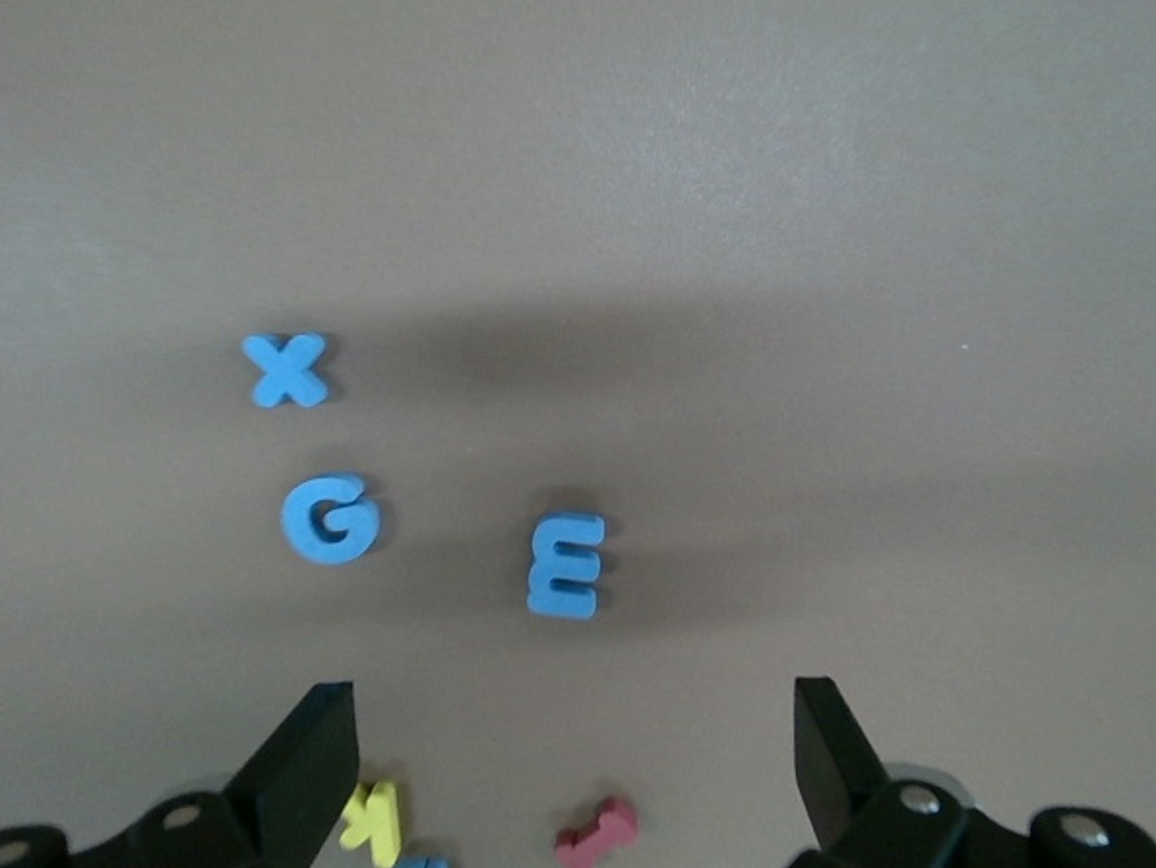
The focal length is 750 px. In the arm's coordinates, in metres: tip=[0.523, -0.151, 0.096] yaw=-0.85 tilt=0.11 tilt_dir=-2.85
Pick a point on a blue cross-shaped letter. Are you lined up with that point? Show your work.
Blue cross-shaped letter: pixel (291, 378)
Where the gripper would land: (601, 539)
Error right in the picture ≈ -0.101 m
Error up in the picture ≈ 0.056 m
Picture right, in the arm's axes = (cos(yaw), sin(yaw)) = (cos(-0.85), sin(-0.85)) = (0.660, -0.751)
Picture up, in the arm's axes = (-sin(yaw), cos(yaw)) = (0.751, 0.660)
Move = error right · picture right + error up · picture up = -0.101 · (0.660, -0.751) + 0.056 · (0.751, 0.660) = (-0.025, 0.113) m
New position = tip + move = (0.523, -0.151) + (-0.025, 0.113) = (0.498, -0.038) m
Length of the move = √((-0.025)² + 0.113²) = 0.116 m
Lined up (within 0.02 m)? 0.116 ≥ 0.02, so no
